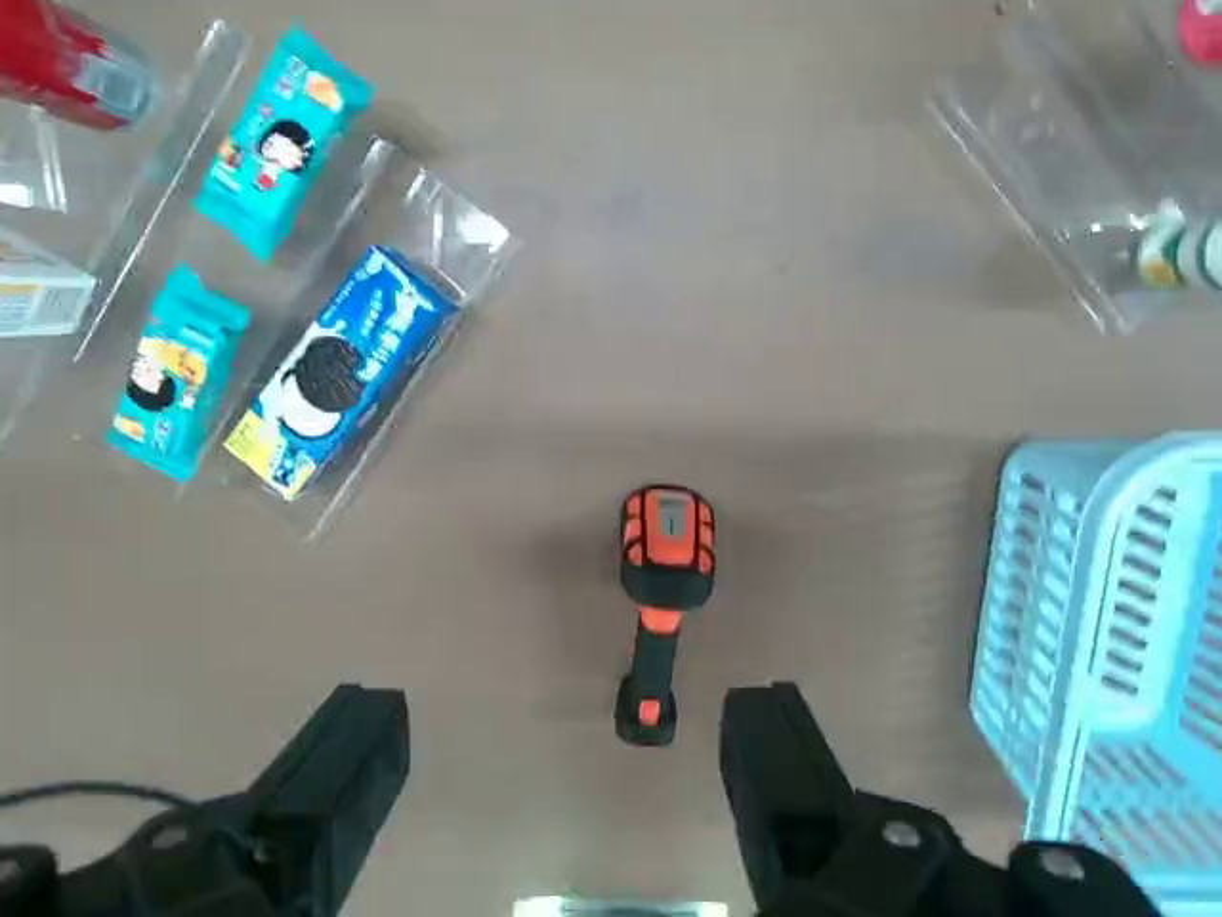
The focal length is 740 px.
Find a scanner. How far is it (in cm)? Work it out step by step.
Position in the image: (659, 602)
Endpoints: (661, 744), (669, 486)
Size in pixels = sqrt((669 - 661)^2 + (744 - 486)^2) = 258 px
Physical size ≈ 20.0 cm
Depth = focal length * physical size / size in pixels = 740 * 20.0 / 258 = 57.4 cm
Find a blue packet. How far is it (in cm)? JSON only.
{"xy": [346, 373], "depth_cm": 49.5}
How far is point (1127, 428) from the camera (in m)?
0.586
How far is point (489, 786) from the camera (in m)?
0.665
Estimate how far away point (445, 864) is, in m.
0.685
